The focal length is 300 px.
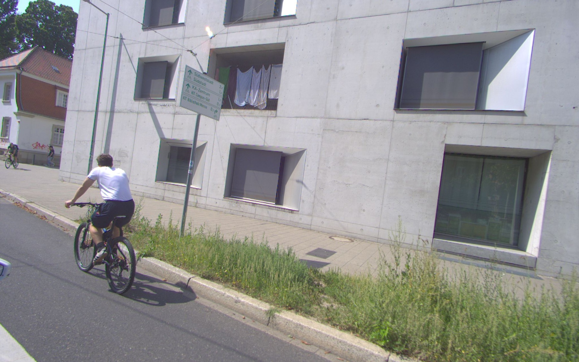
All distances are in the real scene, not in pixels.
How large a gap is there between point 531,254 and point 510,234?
1.25m

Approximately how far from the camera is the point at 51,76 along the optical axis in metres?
28.5

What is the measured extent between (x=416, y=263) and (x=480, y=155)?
4.69 metres

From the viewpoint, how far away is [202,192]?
12.3 metres

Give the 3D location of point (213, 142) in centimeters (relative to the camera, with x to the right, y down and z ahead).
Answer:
(-318, -184, 1217)

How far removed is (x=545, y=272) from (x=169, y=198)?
1311 centimetres

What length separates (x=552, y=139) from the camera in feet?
24.8

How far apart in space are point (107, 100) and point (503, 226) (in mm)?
17842

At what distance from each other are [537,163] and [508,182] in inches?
39.6

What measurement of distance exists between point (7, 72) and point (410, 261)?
36.2 m

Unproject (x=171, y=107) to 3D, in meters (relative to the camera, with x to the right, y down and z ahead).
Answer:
(-5.31, -3.51, 13.26)

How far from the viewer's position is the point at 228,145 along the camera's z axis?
11806mm

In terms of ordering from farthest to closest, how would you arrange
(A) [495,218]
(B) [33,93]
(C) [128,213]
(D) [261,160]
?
(B) [33,93] → (D) [261,160] → (A) [495,218] → (C) [128,213]

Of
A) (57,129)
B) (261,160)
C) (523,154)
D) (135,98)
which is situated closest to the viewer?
(523,154)

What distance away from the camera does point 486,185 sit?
945 centimetres

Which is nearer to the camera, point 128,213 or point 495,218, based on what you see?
point 128,213

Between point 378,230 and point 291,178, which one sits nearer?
point 378,230

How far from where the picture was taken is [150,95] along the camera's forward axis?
14.3 metres

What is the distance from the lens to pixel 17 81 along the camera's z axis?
2593 centimetres

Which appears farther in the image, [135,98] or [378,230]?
[135,98]

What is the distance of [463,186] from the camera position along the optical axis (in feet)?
31.9

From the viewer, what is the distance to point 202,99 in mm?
5872

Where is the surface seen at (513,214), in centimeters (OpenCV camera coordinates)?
(678, 74, 907)
